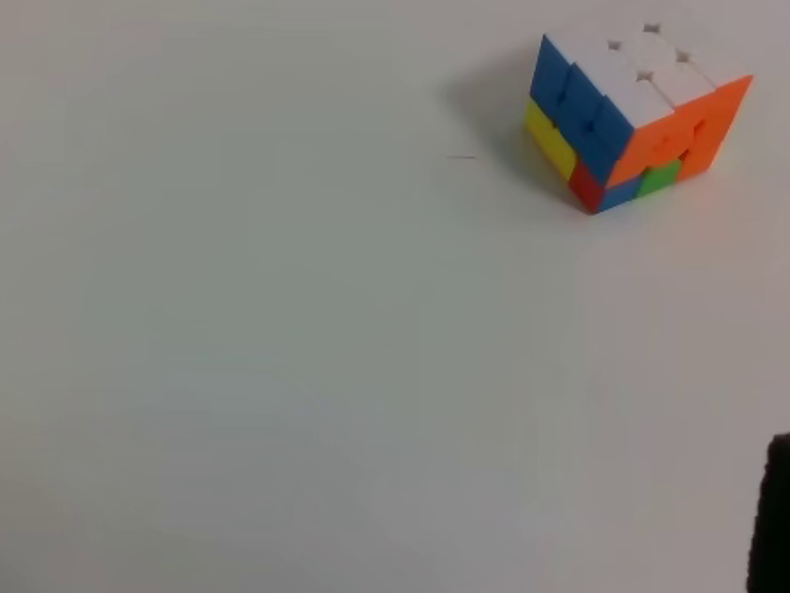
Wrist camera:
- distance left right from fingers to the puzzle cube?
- 0.130 m right
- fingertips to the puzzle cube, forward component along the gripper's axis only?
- 0.292 m
